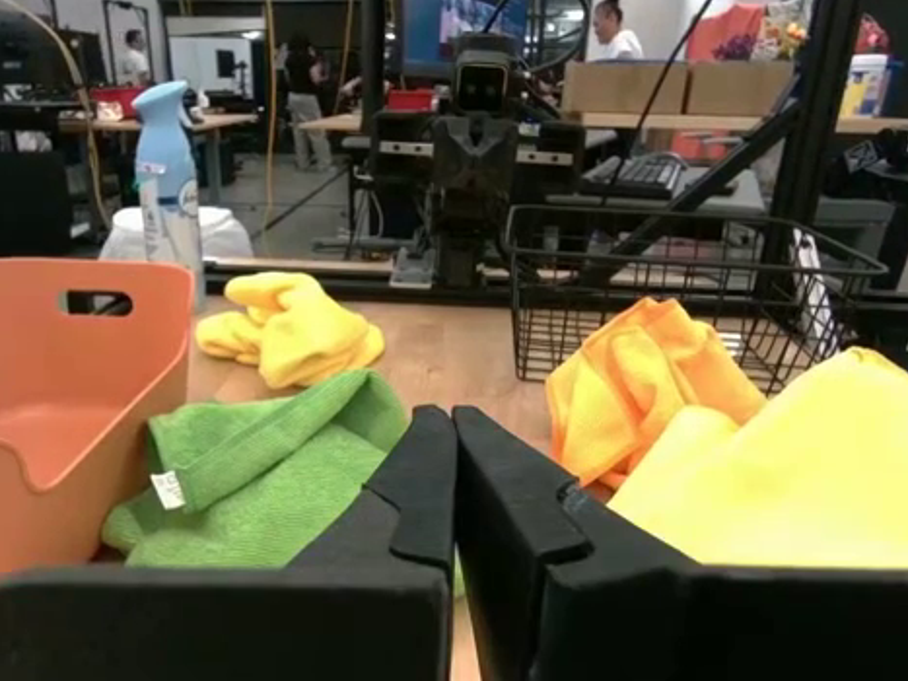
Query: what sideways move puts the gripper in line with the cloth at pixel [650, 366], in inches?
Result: 6.1 in to the right
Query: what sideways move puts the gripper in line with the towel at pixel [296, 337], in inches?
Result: 3.5 in to the left
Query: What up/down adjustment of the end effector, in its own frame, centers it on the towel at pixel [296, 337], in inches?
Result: 4.8 in down
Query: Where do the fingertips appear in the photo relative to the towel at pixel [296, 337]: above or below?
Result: below
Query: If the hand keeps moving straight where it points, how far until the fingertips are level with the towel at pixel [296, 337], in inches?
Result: 15.5 in
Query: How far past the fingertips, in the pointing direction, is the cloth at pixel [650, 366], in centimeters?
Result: 27.5 cm
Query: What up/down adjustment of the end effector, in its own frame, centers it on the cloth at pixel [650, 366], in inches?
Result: 3.9 in down
